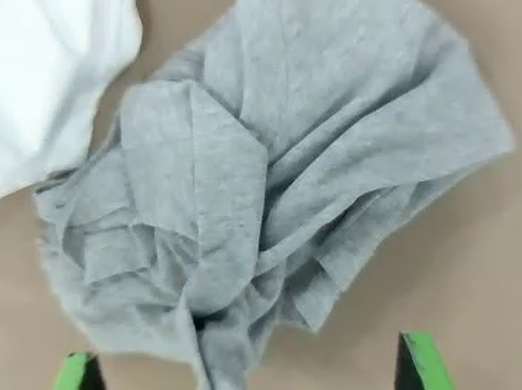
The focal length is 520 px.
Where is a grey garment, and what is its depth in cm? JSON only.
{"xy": [255, 170], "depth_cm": 22.6}
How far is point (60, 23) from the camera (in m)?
0.200
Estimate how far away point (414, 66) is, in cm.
21.8
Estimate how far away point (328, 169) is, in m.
0.224
